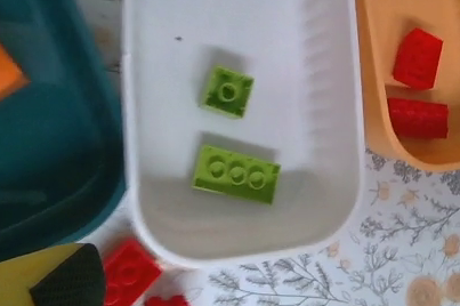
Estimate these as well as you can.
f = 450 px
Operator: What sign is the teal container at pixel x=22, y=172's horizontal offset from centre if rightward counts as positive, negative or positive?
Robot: negative
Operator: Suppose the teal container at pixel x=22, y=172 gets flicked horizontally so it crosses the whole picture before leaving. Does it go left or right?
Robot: right
